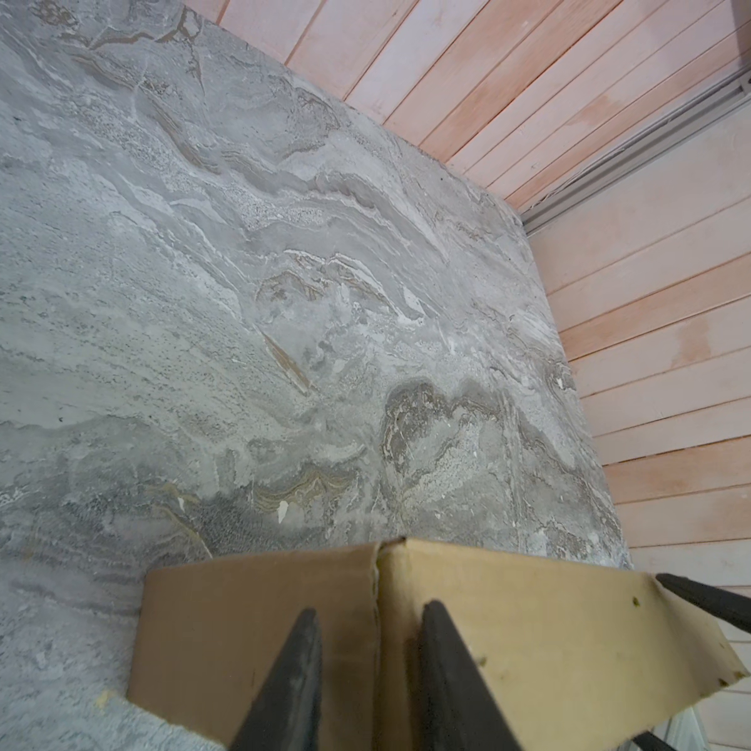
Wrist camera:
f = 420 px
Lateral offset direction of the box at pixel (530, 624) relative to the TCP: left or right?
=> right
Where along the depth axis is the box at pixel (530, 624), counting from the camera (m)? Leave out the unit.
=> 0.126
